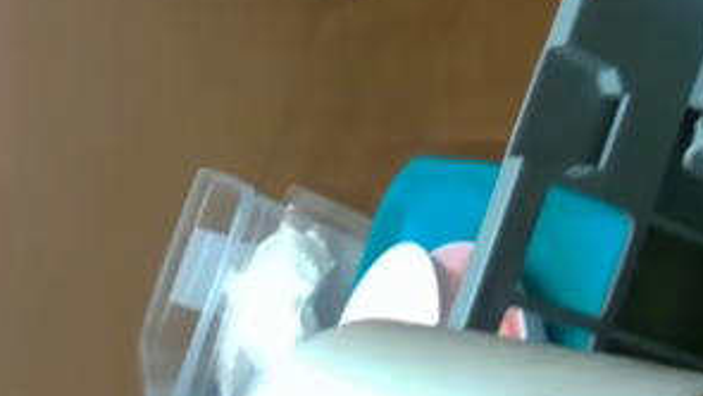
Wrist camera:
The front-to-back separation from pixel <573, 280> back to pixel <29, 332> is 67.6 centimeters.
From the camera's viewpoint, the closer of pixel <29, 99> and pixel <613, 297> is pixel <613, 297>.
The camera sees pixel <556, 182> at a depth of 18.8 centimeters.
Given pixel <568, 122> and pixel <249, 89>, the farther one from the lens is pixel <249, 89>.
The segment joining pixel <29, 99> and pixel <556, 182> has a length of 90.0 centimeters.
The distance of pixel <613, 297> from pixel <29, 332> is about 93.3 centimeters.
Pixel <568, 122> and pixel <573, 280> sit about 13.5 centimeters from each other.
